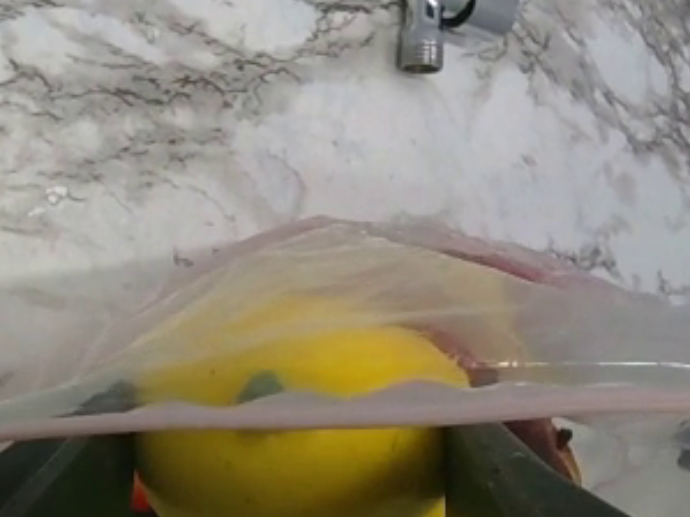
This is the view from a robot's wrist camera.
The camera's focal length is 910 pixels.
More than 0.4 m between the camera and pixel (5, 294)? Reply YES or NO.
NO
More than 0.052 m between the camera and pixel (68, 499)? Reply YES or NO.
YES
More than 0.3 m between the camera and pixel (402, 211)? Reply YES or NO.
YES
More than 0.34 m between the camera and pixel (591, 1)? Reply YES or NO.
YES
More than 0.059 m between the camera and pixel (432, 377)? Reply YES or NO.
YES
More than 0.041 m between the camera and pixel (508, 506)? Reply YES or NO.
YES
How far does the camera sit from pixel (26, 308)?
0.275 m, roughly.
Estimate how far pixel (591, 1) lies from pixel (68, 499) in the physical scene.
I'd say 0.510 m.
